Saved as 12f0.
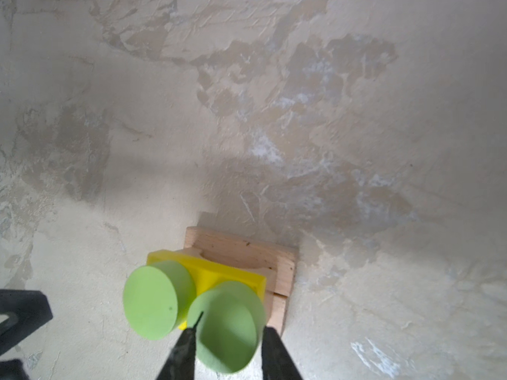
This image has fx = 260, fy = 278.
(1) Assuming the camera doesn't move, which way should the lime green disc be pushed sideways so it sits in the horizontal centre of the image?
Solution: right
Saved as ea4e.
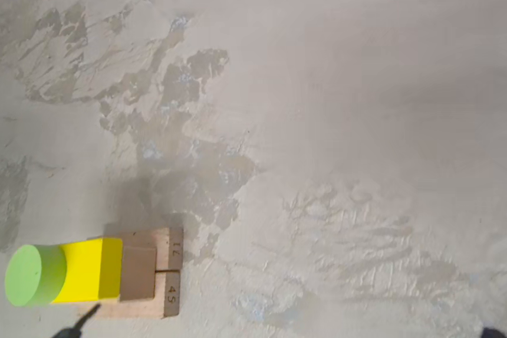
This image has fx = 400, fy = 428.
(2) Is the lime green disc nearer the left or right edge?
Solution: left
